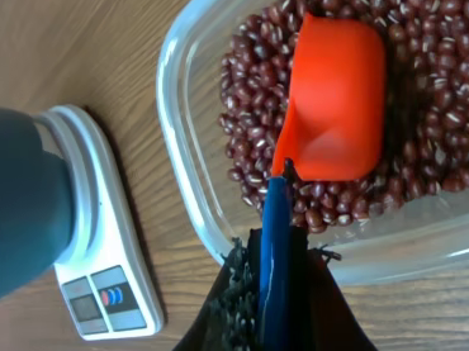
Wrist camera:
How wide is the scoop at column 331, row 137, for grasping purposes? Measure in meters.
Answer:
0.033 meters.
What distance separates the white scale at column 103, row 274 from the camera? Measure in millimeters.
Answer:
357 millimeters.
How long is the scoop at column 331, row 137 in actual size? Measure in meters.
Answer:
0.056 meters.
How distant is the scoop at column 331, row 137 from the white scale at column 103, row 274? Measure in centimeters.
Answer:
31.0 centimeters.
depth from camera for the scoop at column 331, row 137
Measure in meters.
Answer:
0.137 meters.
